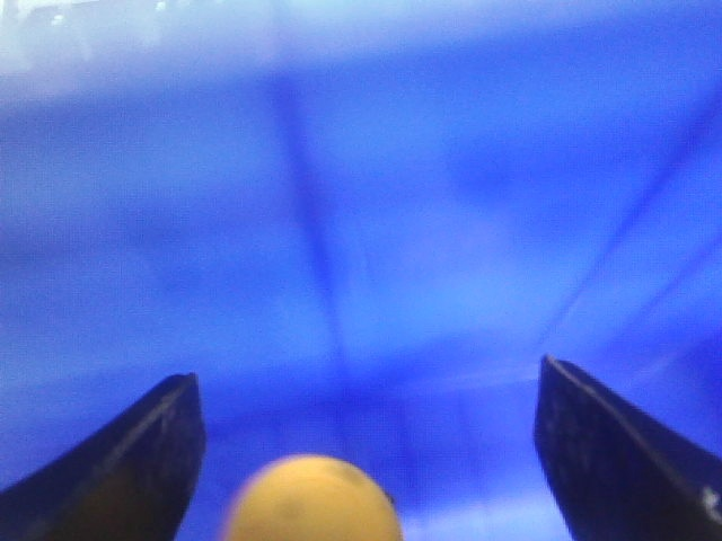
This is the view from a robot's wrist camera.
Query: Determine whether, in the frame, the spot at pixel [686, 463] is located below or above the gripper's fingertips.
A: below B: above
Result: A
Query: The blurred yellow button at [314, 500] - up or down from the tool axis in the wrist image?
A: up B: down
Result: B
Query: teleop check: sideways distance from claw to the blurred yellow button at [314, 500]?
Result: Left 0.012 m
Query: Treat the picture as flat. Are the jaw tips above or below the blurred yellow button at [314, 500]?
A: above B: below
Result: A
